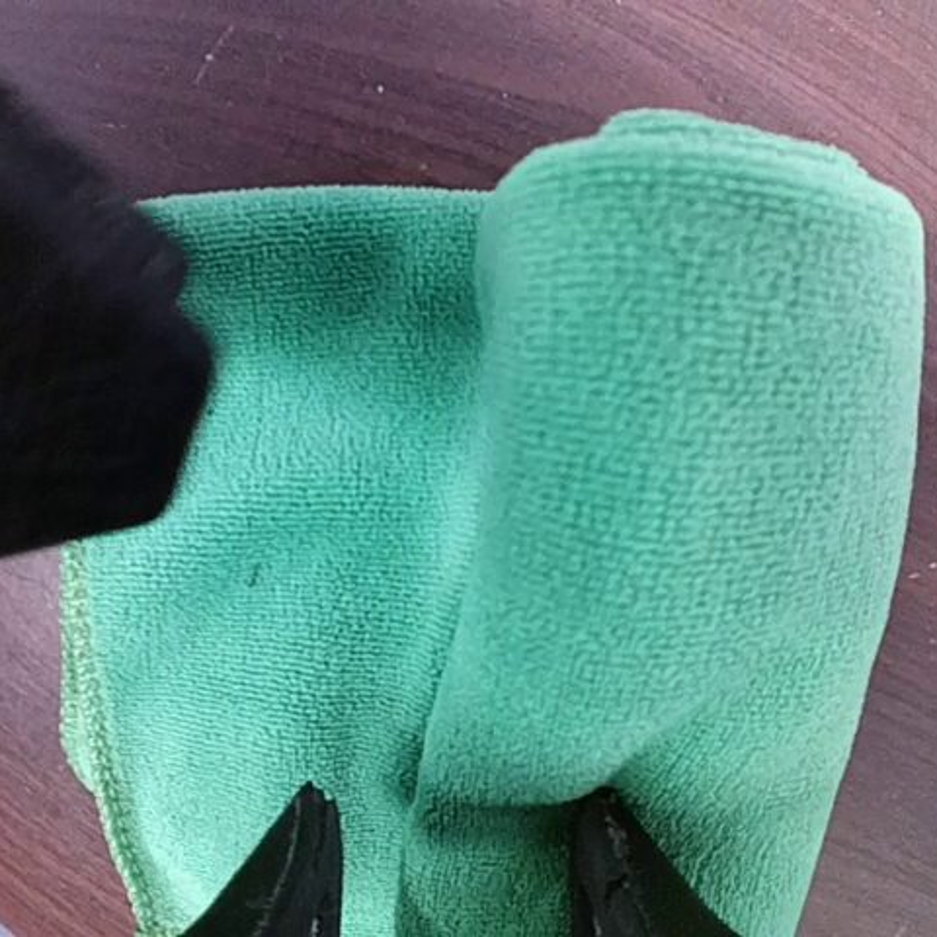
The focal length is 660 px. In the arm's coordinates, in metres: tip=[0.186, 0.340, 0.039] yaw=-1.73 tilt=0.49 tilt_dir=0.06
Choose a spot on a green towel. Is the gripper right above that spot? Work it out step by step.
Green towel: pixel (535, 526)
Where the gripper would land: (454, 819)
Offset right in the picture ≈ 0.012 m
Offset up in the picture ≈ 0.046 m
Picture right, in the arm's axes = (cos(yaw), sin(yaw)) = (cos(-1.73), sin(-1.73)) = (-0.159, -0.987)
Picture up, in the arm's axes = (-sin(yaw), cos(yaw)) = (0.987, -0.159)
Move = offset right · picture right + offset up · picture up = 0.012 · (-0.159, -0.987) + 0.046 · (0.987, -0.159) = (0.043, -0.019) m
Target = tip + move = (0.186, 0.340) + (0.043, -0.019) = (0.229, 0.321) m
Distance to move = √(0.043² + (-0.019)²) = 0.047 m
Lined up (within 0.02 m)? 0.047 ≥ 0.02, so no
